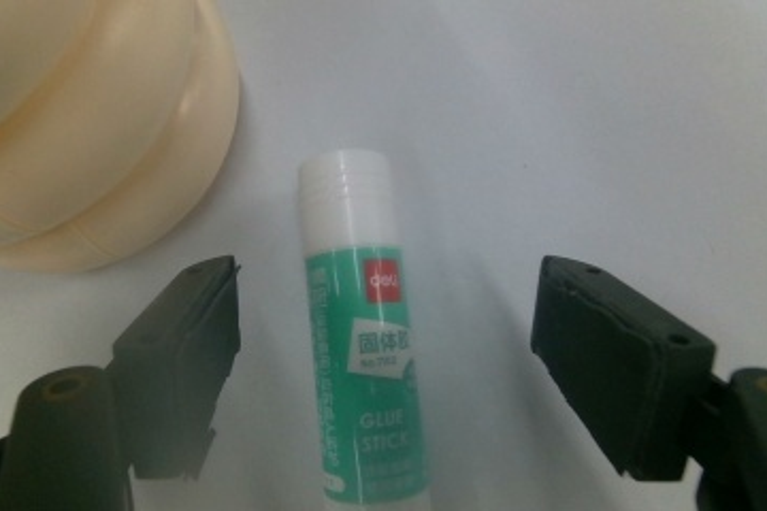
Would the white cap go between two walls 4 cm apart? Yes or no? yes
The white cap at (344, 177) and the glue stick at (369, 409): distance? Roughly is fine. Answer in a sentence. Measured point to point, the white cap at (344, 177) and the glue stick at (369, 409) are 5 cm apart.
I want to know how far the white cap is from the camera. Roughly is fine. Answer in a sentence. The image puts the white cap at a depth of 11 cm.
